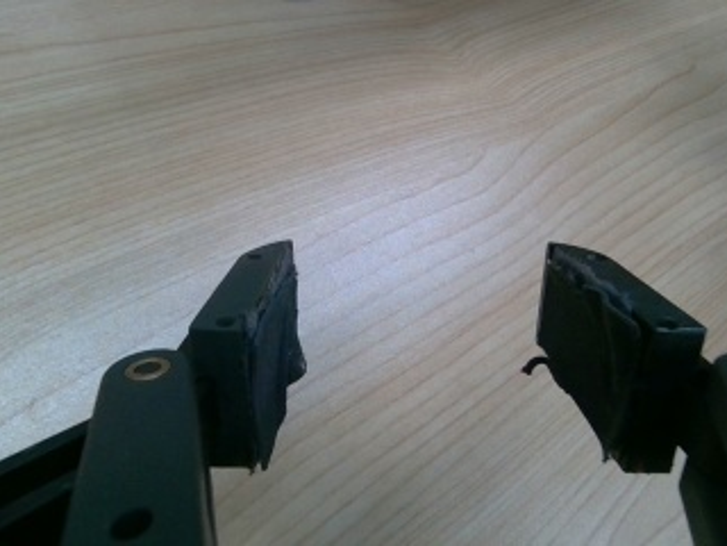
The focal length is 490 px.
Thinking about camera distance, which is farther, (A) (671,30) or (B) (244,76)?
(A) (671,30)

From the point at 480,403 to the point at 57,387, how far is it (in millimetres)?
115

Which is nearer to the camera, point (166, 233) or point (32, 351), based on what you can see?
point (32, 351)

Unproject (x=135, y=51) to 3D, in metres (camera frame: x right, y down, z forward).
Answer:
(-0.075, -0.073, 0.162)

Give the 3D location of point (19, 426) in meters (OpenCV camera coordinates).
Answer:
(-0.080, 0.036, 0.116)

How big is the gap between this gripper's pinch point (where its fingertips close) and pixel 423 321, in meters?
0.046

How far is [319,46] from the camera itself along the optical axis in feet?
0.607

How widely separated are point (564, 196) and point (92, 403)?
0.569 feet

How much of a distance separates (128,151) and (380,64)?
9.8 cm

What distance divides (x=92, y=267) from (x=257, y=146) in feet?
0.204

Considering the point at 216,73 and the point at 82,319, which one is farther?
the point at 216,73

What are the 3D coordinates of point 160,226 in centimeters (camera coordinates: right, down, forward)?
(-5.8, -1.3, 14.3)

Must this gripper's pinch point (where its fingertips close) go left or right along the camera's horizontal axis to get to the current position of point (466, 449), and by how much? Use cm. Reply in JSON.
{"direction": "right", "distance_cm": 1.9}

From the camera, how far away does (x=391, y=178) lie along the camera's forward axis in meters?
0.172

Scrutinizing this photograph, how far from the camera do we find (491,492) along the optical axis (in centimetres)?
14.1

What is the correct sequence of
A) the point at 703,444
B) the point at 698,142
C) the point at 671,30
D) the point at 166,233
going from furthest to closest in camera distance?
the point at 671,30 > the point at 698,142 > the point at 166,233 > the point at 703,444

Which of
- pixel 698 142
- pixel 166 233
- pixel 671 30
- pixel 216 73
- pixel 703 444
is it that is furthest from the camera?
pixel 671 30

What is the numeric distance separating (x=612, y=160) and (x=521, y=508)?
0.481 feet

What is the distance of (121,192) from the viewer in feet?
0.470

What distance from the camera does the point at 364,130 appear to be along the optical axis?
176 millimetres

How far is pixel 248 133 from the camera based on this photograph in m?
0.163

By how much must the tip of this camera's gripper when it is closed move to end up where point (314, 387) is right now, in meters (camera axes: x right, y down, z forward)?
(-0.025, 0.030, 0.027)

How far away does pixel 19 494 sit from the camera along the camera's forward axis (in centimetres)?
6.1

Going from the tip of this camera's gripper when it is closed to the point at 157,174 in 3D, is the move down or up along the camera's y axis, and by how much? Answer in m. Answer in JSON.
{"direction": "up", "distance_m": 0.032}

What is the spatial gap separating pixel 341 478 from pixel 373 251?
6.8cm

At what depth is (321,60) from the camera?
7.19 inches

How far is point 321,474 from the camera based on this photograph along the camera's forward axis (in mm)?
130
